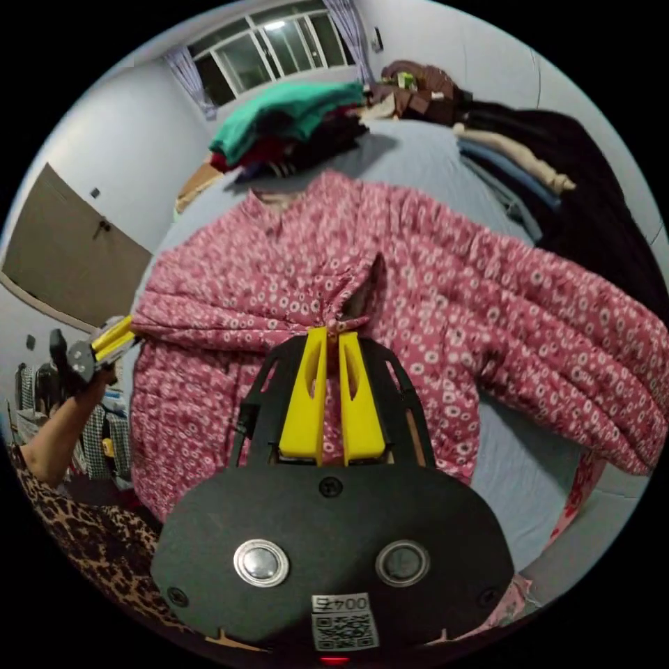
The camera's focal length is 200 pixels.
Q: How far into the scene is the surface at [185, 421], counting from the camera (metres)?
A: Depth: 0.184 m.
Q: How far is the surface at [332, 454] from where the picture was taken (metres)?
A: Maybe 0.145 m.
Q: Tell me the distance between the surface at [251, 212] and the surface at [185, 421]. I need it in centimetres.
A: Close to 32.5 cm.
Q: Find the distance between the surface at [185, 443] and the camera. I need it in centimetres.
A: It's about 17.8 cm away.
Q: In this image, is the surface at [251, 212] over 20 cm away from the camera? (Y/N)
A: Y
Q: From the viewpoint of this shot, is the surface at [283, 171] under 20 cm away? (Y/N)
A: N
